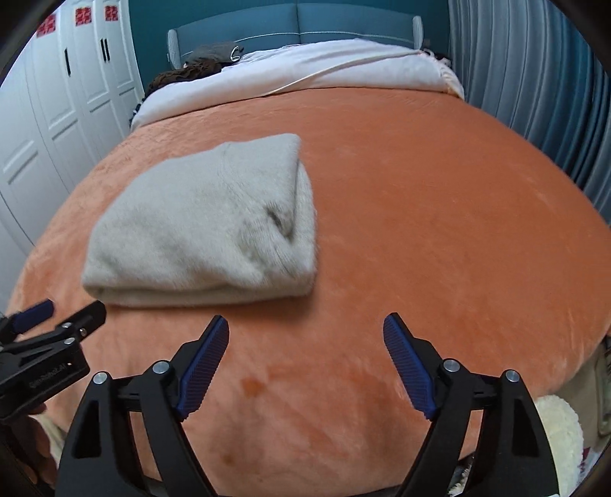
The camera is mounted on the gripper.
Okay, how far behind the surface at x=244, y=239 does the surface at x=343, y=218 sit (m)? Digits only. Answer: 0.094
Depth comparison between the surface at x=476, y=383 and the surface at x=408, y=100: which is farther? Answer: surface at x=408, y=100
How far away from the viewer does the surface at x=477, y=258 sit (m)? Digits only. Answer: 0.217
what is distance of the surface at x=291, y=164 to the camera
Report lengths in m. Digits only. Answer: 0.221
How far away does the surface at x=209, y=431 sit from the point where this was shot (m)? Digits only. Answer: 0.131
Please compute the straight-line distance between the surface at x=209, y=431 and the surface at x=343, y=218. Report lengths in m. Digits only. Answer: 0.248
Between the surface at x=291, y=164 and the surface at x=477, y=258, how far is it (m)? Digits only. Answer: 0.229
